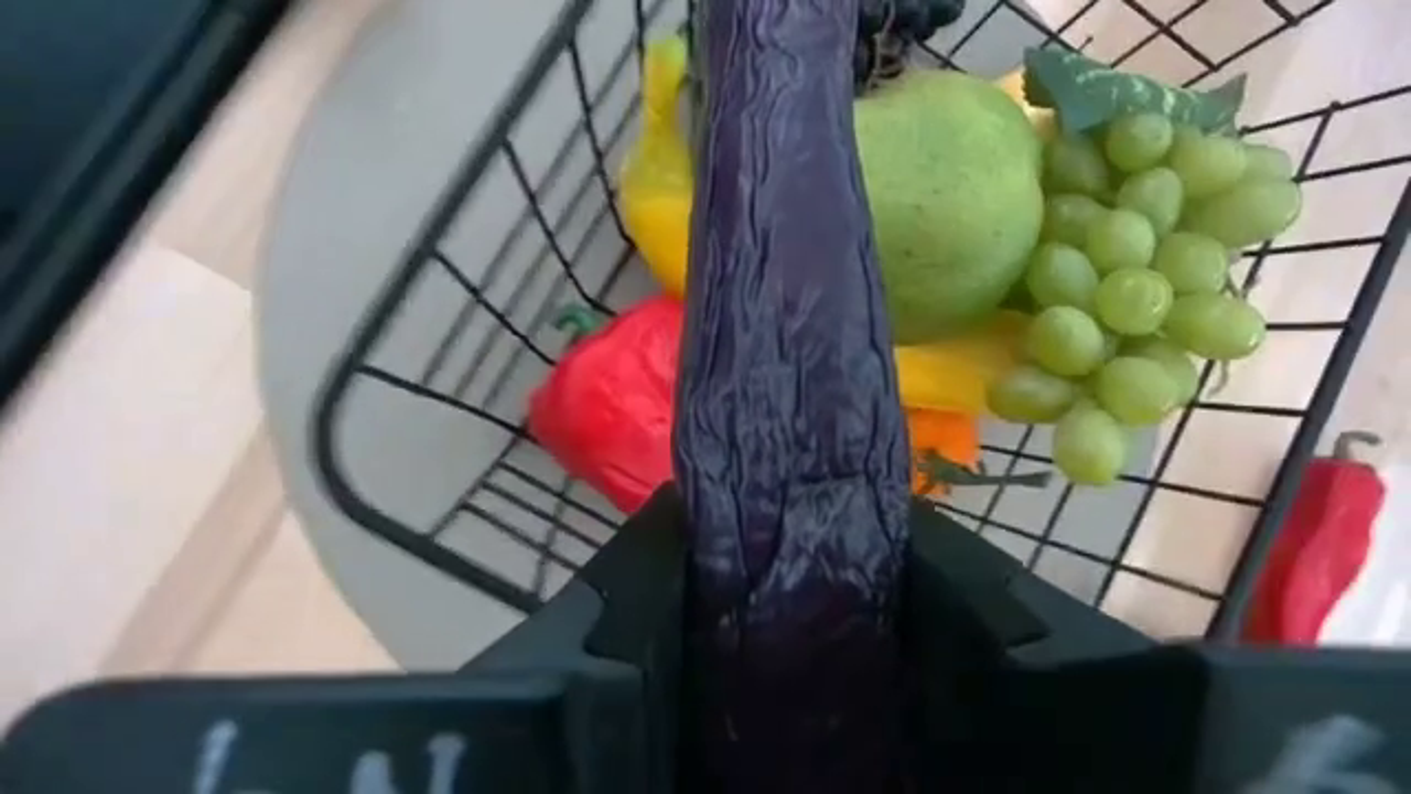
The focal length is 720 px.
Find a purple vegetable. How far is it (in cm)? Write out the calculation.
Position in the image: (790, 426)
Edges: (677, 397), (898, 397)
Apparent size = 898 - 677 = 221 px
Real size: about 2.5 cm
Depth = focal length * real size / apparent size = 720 * 2.5 / 221 = 8.1 cm
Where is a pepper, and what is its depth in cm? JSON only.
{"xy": [1326, 537], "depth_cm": 30.9}
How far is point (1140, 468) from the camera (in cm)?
32.3
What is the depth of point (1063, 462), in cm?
20.3
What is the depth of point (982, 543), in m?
0.084
